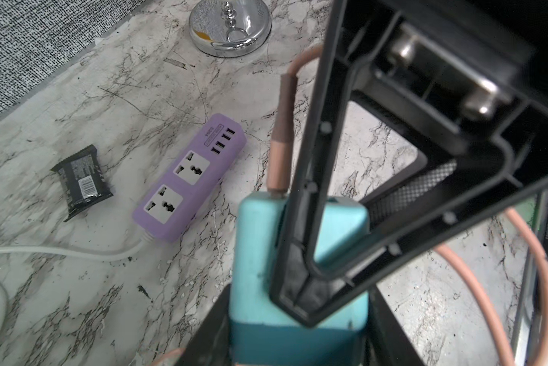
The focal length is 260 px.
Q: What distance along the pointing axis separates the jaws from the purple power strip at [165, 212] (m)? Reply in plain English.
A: Approx. 0.161 meters.
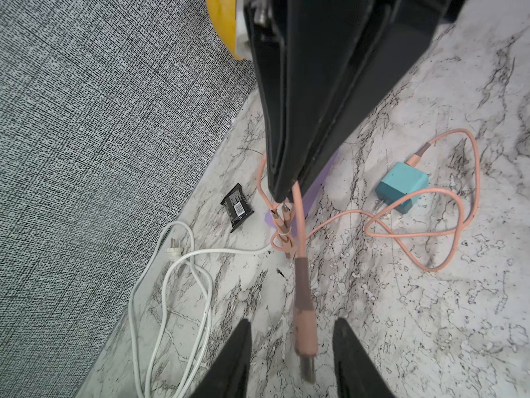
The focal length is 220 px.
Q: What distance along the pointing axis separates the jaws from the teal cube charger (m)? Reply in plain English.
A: Approx. 0.174 meters.
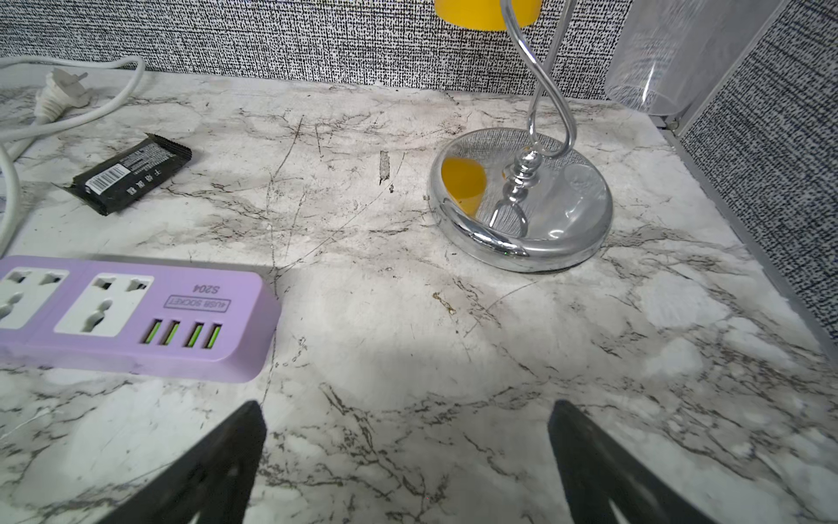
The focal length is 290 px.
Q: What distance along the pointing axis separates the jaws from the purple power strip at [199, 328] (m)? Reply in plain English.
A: Approx. 0.055 meters.
